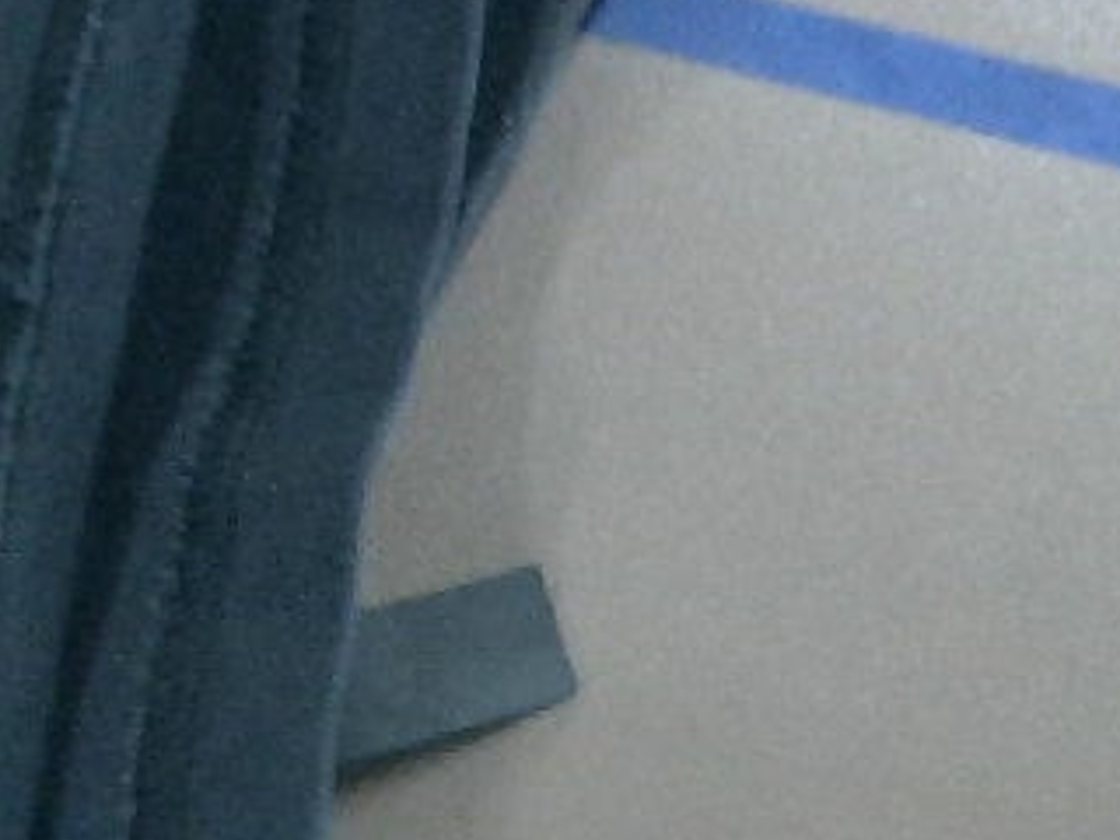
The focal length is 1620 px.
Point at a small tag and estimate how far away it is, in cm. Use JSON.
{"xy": [446, 670], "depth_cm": 18.3}
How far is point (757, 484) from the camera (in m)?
0.194
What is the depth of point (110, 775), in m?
0.173
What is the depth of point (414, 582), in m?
0.189
